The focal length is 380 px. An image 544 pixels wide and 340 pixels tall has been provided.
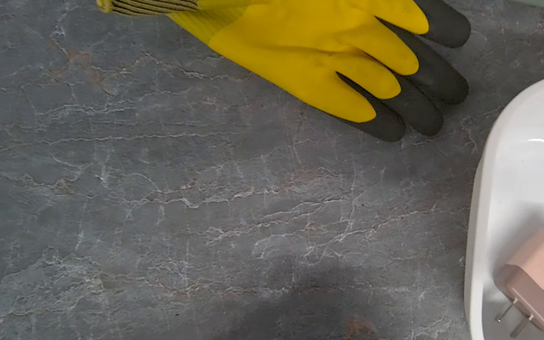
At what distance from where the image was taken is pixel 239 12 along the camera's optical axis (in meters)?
0.258

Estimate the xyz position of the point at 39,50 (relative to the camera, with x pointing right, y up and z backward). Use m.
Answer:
(-0.153, 0.075, -0.322)

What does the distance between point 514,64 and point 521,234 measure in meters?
0.108

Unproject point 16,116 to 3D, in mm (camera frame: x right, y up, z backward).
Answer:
(-166, 32, -316)

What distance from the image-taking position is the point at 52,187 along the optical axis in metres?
0.300

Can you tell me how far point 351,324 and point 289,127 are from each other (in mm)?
128

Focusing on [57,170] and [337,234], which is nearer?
[337,234]

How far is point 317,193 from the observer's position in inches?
9.91

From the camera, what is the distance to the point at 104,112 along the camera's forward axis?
0.986 ft

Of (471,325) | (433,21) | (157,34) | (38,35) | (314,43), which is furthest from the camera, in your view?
(38,35)

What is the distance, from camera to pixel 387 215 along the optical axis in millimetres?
237

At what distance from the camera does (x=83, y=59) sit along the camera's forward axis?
312mm

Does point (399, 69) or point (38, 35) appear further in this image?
point (38, 35)

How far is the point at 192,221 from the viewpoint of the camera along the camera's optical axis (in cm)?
27.1

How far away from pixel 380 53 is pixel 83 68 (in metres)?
0.206

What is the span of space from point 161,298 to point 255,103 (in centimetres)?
13.5

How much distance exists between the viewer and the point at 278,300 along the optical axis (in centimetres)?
24.7

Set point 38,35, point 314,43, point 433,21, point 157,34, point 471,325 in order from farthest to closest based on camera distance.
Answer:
1. point 38,35
2. point 157,34
3. point 314,43
4. point 433,21
5. point 471,325

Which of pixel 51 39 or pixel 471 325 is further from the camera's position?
pixel 51 39

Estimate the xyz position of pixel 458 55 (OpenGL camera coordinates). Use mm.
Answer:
(126, 73, -242)

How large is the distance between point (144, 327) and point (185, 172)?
0.320 ft

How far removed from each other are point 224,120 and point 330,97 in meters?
0.077

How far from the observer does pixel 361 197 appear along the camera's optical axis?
24.4cm
